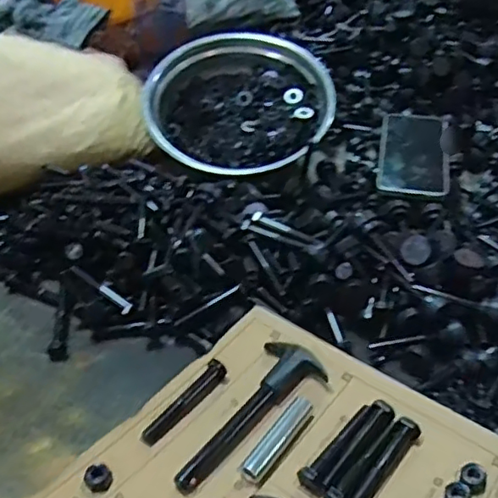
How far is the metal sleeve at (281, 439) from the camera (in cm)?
41.3
